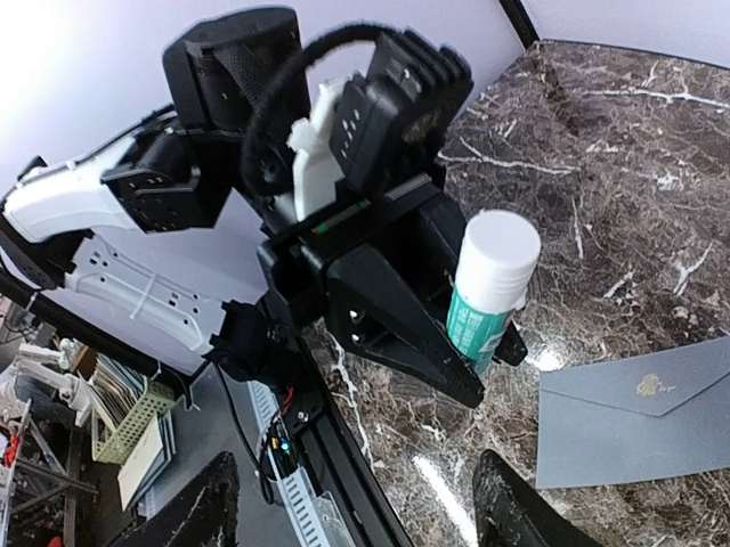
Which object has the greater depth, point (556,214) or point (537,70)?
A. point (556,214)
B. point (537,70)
B
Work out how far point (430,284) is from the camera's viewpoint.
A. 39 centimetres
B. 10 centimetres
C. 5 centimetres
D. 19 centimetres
D
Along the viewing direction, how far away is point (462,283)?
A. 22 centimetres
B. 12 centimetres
B
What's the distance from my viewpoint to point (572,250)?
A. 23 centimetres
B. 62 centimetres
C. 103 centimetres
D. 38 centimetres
D
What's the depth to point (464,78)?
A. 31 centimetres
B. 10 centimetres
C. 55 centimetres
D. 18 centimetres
B
